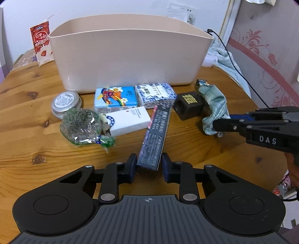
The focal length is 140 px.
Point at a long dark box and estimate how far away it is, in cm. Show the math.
Position in the image: (157, 133)
Edges: (145, 132), (165, 137)
Span in pixels = √((165 − 145)² + (137 − 132)²) = 21 px
Actual span ≈ 2.4 cm
Distance from the camera = focal length × actual span ÷ span in pixels = 140 × 2.4 ÷ 21 = 16.0 cm
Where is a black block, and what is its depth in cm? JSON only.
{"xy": [189, 106], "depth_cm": 19.8}
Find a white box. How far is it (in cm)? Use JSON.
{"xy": [129, 120], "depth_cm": 18.7}
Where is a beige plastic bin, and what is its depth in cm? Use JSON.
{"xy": [129, 58], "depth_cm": 18.5}
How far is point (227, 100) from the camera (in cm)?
28.1
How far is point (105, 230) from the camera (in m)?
0.04
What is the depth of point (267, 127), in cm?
10.9
